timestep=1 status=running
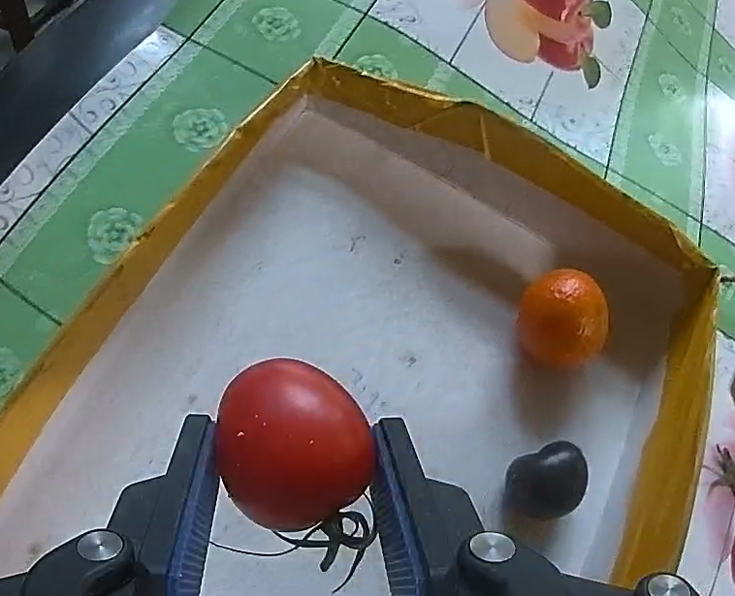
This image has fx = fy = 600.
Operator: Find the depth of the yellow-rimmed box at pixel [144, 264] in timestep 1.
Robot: Approximately 17.8 cm.
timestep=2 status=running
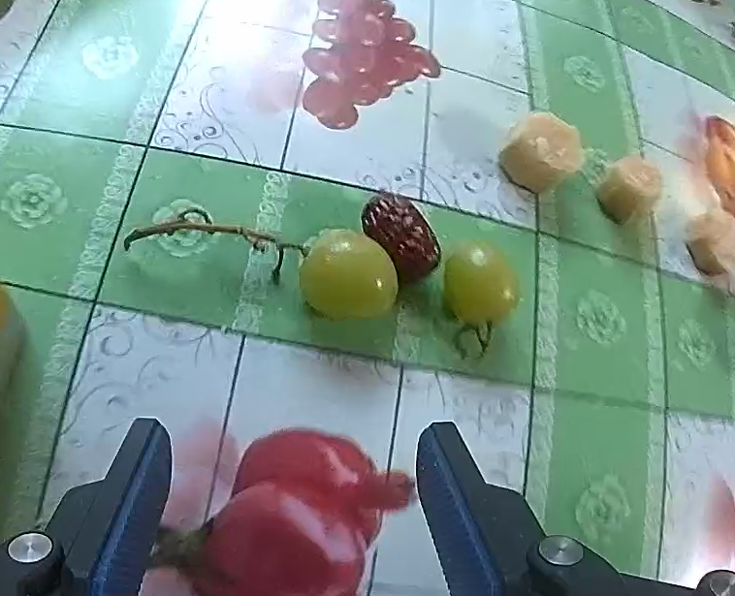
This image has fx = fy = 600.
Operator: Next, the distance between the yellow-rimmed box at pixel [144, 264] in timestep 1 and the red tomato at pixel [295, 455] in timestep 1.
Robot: Approximately 10.1 cm.
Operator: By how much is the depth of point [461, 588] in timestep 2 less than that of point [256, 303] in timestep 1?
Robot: 12.1 cm.
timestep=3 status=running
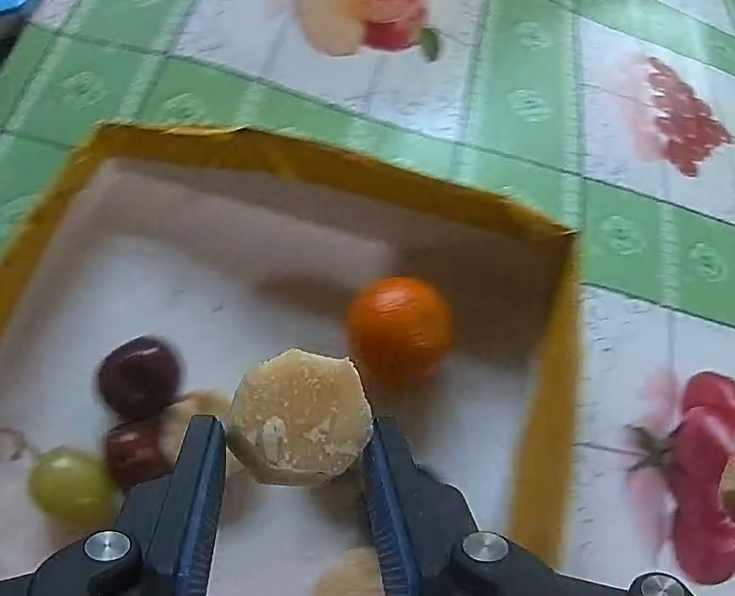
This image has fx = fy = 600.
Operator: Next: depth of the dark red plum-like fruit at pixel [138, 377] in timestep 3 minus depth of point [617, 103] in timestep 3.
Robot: Approximately -12.0 cm.
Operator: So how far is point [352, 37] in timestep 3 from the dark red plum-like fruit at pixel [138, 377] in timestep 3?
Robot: Approximately 19.3 cm.
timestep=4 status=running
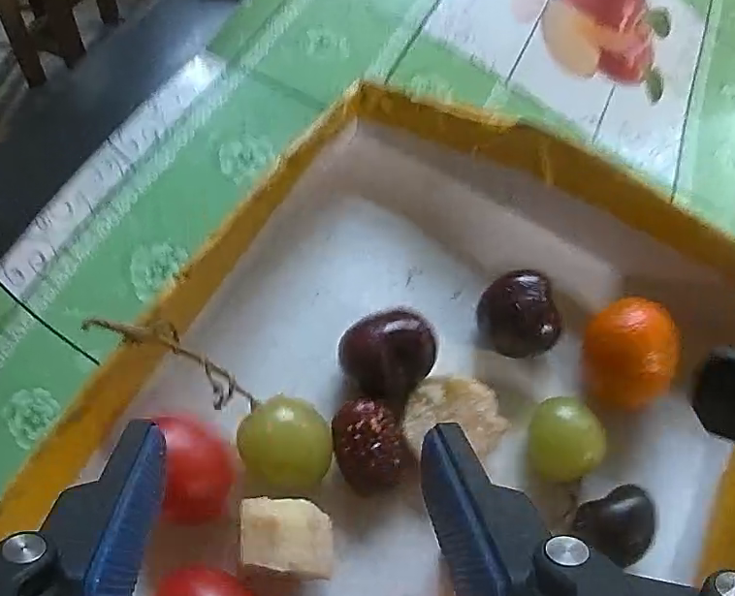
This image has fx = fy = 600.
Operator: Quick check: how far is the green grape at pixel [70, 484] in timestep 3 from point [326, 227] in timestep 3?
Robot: Approximately 13.4 cm.
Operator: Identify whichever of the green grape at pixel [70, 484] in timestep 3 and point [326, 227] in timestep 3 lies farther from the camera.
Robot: Point [326, 227] in timestep 3.
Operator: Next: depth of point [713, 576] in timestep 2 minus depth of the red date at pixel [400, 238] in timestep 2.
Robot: Approximately -10.9 cm.
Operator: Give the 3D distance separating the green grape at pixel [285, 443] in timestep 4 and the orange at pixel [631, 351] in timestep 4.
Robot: Approximately 11.2 cm.
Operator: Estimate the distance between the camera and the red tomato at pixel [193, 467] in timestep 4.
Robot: Approximately 15.2 cm.
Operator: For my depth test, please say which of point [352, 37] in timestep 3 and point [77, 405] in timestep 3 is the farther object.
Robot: Point [352, 37] in timestep 3.
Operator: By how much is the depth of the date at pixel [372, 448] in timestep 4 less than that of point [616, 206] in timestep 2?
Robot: 5.8 cm.
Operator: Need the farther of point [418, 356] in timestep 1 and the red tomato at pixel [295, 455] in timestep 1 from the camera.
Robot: Point [418, 356] in timestep 1.
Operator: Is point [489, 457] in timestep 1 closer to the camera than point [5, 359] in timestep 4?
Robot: No.
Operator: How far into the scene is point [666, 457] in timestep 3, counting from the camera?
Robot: Approximately 20.9 cm.
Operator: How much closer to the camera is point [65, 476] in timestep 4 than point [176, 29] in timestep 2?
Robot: 6.3 cm.
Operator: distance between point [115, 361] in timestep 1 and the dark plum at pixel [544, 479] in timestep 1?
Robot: Approximately 14.8 cm.
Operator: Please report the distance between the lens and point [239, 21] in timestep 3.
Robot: Approximately 26.2 cm.
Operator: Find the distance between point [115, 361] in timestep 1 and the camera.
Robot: Approximately 18.7 cm.
